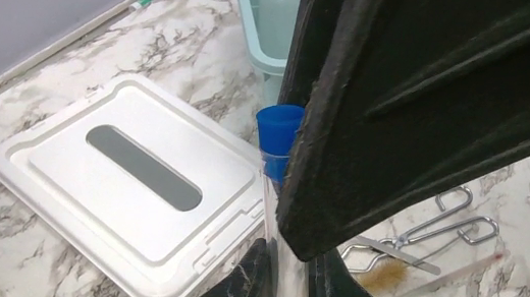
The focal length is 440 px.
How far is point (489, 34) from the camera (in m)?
0.09
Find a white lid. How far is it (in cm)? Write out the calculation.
Pixel: (126, 180)
Opposite edges: (74, 246), (194, 109)
Size in the image = sqrt((194 - 74)^2 + (246 - 109)^2) = 182 px
Real size: about 21.2 cm
Distance = focal length * real size / size in the image = 440 * 21.2 / 182 = 51.3 cm
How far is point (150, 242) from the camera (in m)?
0.44
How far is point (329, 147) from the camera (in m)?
0.09
